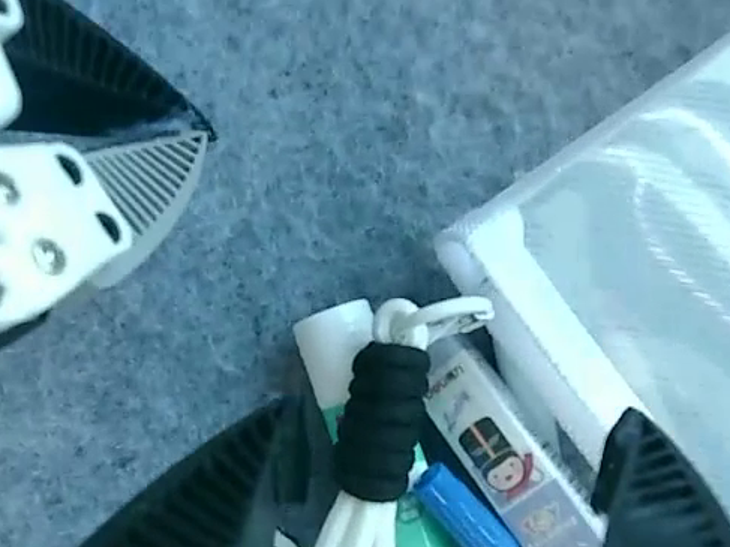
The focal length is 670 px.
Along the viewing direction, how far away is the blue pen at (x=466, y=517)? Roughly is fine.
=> It's about 15 centimetres away.
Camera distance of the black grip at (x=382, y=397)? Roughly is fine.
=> That's 14 centimetres.
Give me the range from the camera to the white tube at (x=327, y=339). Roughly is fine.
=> About 15 centimetres from the camera.
